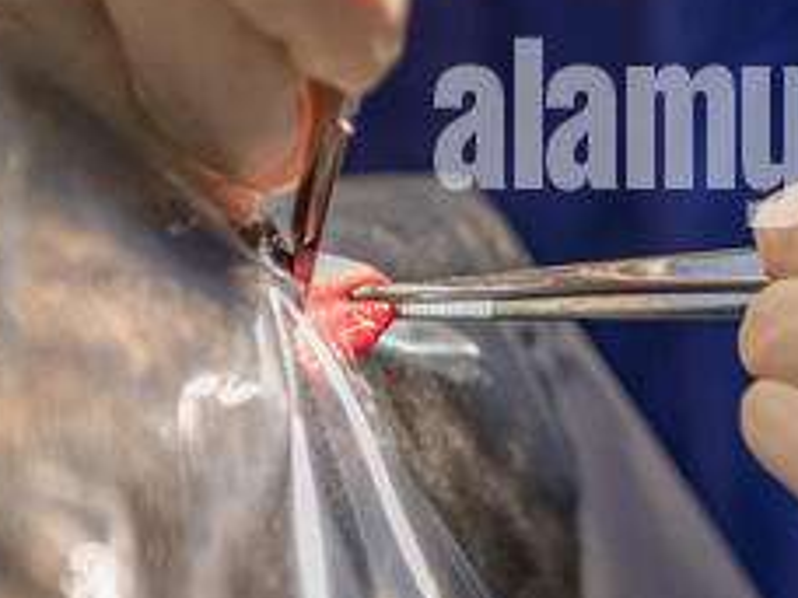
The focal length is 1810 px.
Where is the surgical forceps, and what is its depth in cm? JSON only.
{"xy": [589, 292], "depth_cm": 25.9}
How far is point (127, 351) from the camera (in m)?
0.229
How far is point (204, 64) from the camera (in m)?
0.232
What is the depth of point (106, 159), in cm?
24.6
